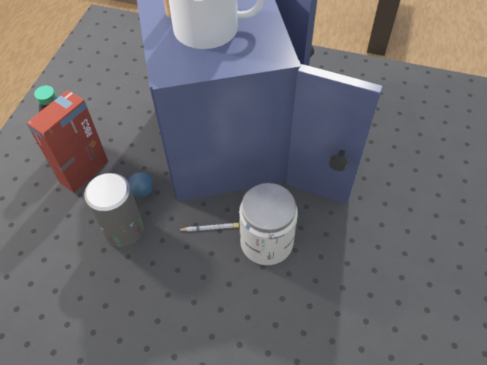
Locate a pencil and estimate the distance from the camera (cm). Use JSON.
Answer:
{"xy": [210, 226], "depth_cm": 83.8}

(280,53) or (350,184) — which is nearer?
(280,53)

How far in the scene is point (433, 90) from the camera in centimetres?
101.3

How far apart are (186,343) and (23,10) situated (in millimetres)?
2262

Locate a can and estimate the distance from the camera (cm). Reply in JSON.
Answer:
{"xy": [114, 209], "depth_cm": 73.2}

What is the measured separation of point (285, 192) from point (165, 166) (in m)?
0.271

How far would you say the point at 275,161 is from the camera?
83.6 cm

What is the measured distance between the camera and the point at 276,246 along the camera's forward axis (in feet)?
2.464

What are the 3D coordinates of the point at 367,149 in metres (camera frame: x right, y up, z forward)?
(0.227, 0.061, 0.933)

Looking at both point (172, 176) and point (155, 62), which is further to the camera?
point (172, 176)

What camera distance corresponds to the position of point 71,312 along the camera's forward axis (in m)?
0.768

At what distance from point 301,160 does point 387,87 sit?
1.059 ft

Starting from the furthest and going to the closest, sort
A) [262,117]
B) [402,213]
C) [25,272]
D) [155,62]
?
[402,213]
[25,272]
[262,117]
[155,62]

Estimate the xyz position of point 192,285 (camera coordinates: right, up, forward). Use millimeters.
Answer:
(-78, -160, 789)

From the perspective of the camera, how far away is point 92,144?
86.0 cm

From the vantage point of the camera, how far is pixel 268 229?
27.98 inches

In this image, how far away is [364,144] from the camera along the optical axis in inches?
28.72

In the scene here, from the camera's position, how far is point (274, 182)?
887mm

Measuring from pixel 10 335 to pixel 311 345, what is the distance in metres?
0.442
